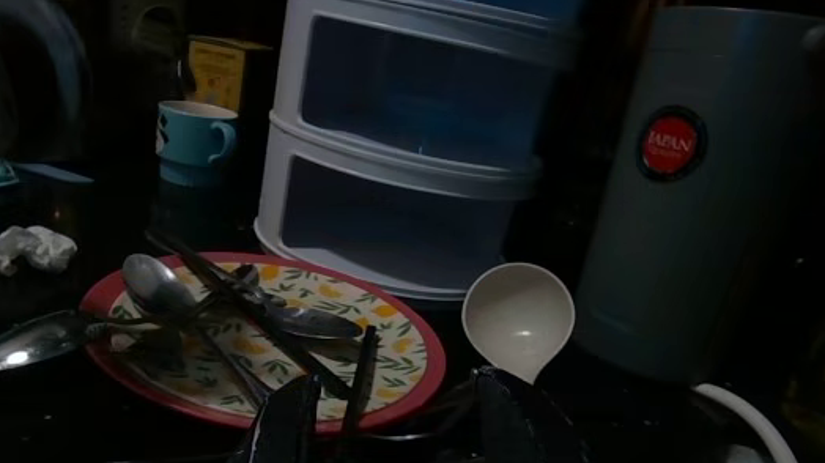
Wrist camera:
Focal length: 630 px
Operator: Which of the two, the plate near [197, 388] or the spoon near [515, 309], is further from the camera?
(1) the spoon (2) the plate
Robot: 1
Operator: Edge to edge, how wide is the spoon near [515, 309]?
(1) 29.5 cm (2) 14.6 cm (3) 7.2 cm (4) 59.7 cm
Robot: 3
